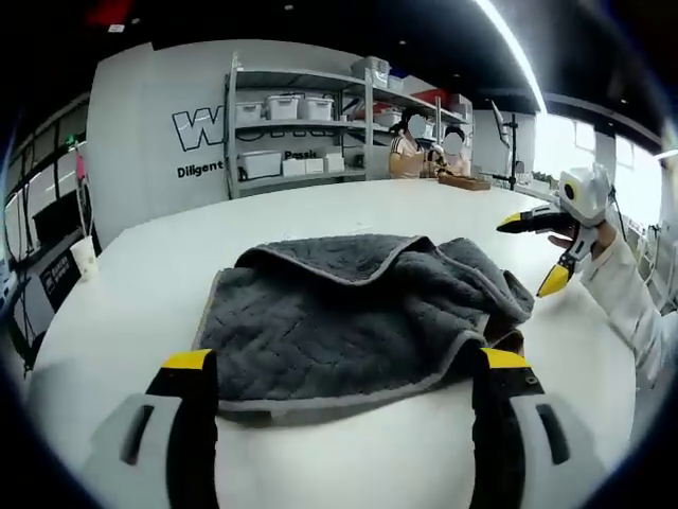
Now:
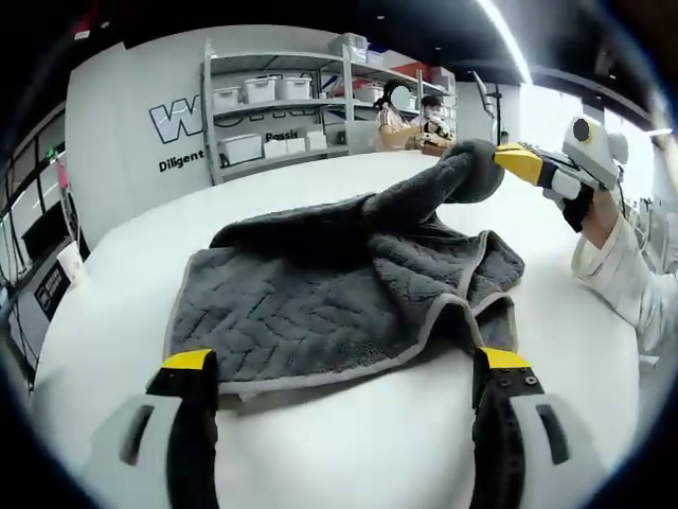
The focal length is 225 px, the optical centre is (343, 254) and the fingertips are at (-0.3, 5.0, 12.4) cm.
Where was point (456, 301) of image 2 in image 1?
[475, 337]
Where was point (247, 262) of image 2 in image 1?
[274, 285]
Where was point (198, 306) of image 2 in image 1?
[227, 325]
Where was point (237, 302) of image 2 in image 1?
[268, 324]
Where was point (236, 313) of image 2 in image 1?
[267, 334]
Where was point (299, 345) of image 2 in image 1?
[331, 368]
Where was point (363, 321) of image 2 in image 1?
[390, 350]
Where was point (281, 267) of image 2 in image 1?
[309, 294]
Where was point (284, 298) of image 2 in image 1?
[316, 324]
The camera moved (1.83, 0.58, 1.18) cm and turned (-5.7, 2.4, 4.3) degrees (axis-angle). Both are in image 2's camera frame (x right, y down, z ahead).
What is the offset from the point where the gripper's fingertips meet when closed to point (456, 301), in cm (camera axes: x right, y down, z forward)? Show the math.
Same point in image 1: (475, 337)
Lens distortion: too large to triangulate
Depth ≈ 11.6 cm
Right of the camera ≈ 6.6 cm
Down from the camera ≈ 2.7 cm
From the fingertips = (right, down, depth) - fingertips = (6.6, 2.7, 11.6) - (-0.3, 5.0, 12.4) = (6.9, -2.3, -0.8) cm
Between the fingers? no
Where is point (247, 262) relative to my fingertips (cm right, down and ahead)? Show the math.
Same point in image 1: (274, 285)
Lens distortion: too large to triangulate
Depth ≈ 20.3 cm
Right of the camera ≈ -9.3 cm
Down from the camera ≈ 0.7 cm
From the fingertips = (right, down, depth) - fingertips = (-9.3, 0.7, 20.3) - (-0.3, 5.0, 12.4) = (-9.0, -4.3, 7.9) cm
Between the fingers? no
